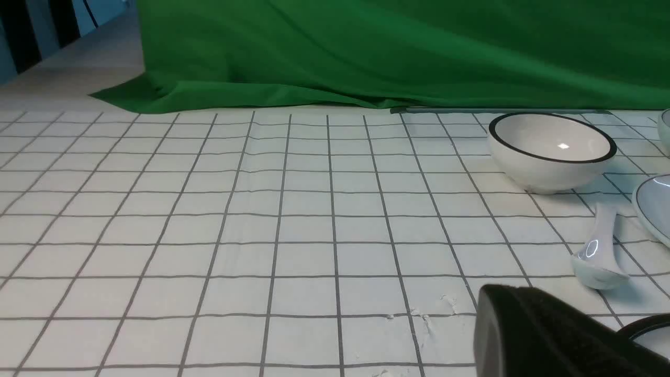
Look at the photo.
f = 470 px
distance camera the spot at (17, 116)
60.0 cm
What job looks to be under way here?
It looks like a tabletop task of handling or arranging dishes and a utensil, though nothing is clearly being moved yet.
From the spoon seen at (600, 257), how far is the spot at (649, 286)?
3.8 cm
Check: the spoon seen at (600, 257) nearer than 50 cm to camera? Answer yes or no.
yes
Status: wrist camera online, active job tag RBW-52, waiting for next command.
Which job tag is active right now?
RBW-52
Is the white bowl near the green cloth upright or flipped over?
It is upright, with its open side facing up.
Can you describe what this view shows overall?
A white tiled surface with dark grid lines fills most of the view, with a green cloth draped behind it. White dishes with dark rims and a pale spoon-like utensil sit toward the right side. A dark, blurry object, perhaps part of the gripper, pokes in at the bottom right.
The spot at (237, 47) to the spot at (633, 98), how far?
54.1 cm
